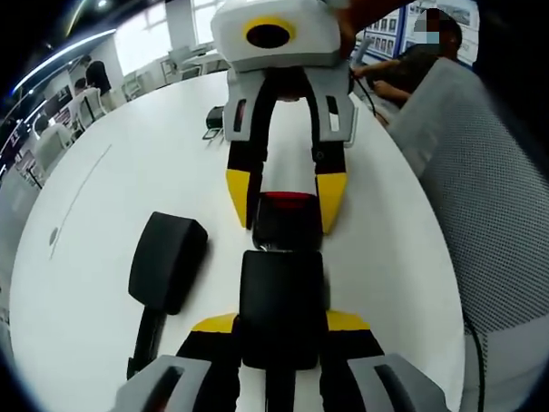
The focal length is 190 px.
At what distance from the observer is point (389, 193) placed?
0.176 meters

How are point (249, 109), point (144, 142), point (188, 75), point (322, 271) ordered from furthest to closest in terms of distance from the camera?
1. point (188, 75)
2. point (144, 142)
3. point (249, 109)
4. point (322, 271)

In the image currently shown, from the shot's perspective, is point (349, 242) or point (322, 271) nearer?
point (322, 271)

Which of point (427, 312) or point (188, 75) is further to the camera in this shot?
point (188, 75)

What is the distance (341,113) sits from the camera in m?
0.116

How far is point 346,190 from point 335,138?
73 millimetres

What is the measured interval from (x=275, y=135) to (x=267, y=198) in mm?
131

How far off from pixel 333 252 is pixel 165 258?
126mm

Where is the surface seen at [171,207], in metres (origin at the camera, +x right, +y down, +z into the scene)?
(-0.106, 0.000, 0.179)

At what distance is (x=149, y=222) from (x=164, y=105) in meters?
0.419

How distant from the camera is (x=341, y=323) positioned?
79 millimetres

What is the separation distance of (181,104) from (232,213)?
1.194ft

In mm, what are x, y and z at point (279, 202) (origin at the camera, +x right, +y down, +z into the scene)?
(3, -2, 142)

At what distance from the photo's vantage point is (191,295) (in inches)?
4.96

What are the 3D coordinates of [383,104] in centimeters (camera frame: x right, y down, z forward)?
(47.2, -45.6, 66.2)

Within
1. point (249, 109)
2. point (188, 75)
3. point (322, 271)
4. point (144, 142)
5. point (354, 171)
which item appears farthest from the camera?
point (188, 75)

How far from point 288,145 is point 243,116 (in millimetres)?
103

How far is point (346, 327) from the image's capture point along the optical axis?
0.075 meters

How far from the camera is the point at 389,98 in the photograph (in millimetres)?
632

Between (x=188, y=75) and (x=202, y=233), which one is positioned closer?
(x=202, y=233)

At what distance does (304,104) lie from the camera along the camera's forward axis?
0.305m

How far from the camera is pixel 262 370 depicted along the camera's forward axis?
92 millimetres

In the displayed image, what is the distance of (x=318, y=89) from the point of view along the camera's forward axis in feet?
0.375
